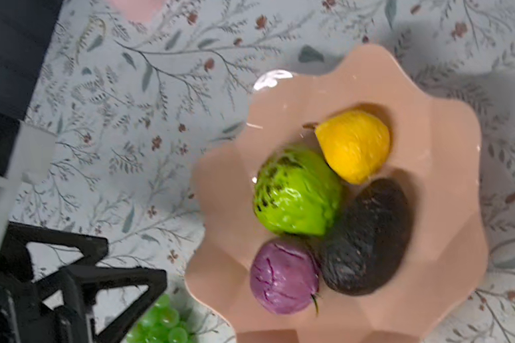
To shove the lemon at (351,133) toward the middle of the image, which side of it do you press on, right or left? Right
In pixel coordinates where y counts downward from the top row, which of the lemon or the black avocado has the larger y value? The black avocado
If someone subtracted the length of the fruit bowl at (355,341) from the length of the black avocado and got a negative number, did they make an error? No
To set a sponge in the opposite half of the image from the part of the fruit bowl at (355,341), should the robot put it in the right or left half? Left
Claim one says the black avocado is the smaller object; claim two says the fruit bowl at (355,341) is the smaller object. Which is wrong, claim two or claim one? Claim two
Which half of the photo, left or right, would you crop off to keep the black avocado? Left
